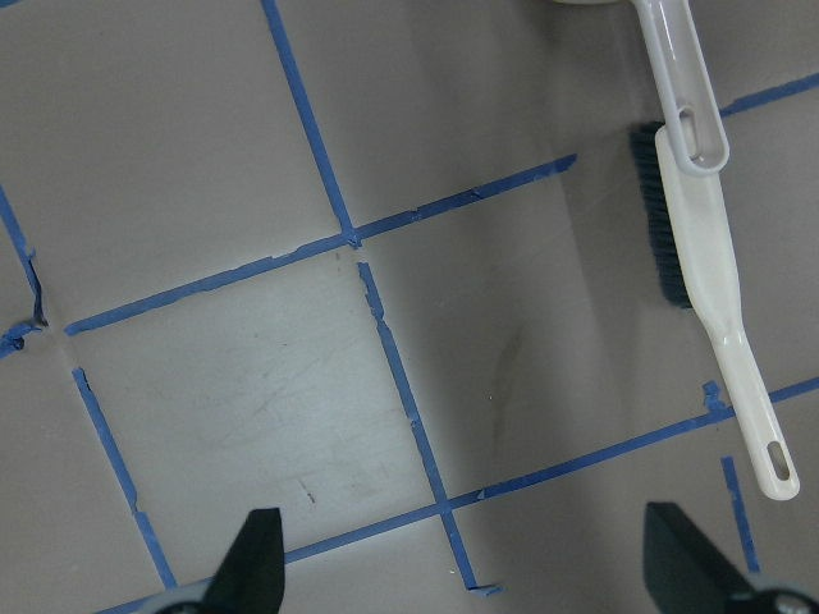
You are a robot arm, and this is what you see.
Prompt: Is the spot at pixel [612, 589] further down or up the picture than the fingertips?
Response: In the picture, the spot at pixel [612, 589] appears further down.

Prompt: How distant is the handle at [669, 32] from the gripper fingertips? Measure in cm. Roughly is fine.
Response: 37 centimetres away.

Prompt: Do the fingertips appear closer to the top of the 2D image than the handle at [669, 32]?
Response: No.

